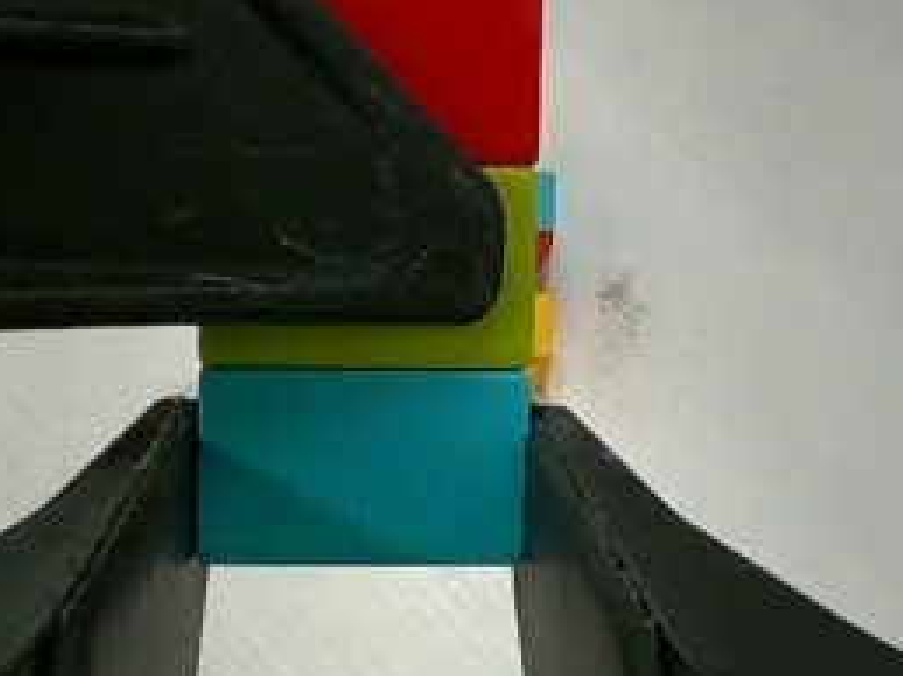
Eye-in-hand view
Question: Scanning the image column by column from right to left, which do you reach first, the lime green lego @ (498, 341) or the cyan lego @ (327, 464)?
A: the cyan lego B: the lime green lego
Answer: B

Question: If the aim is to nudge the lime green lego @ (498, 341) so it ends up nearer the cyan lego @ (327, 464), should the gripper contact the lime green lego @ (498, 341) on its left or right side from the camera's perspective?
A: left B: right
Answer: B

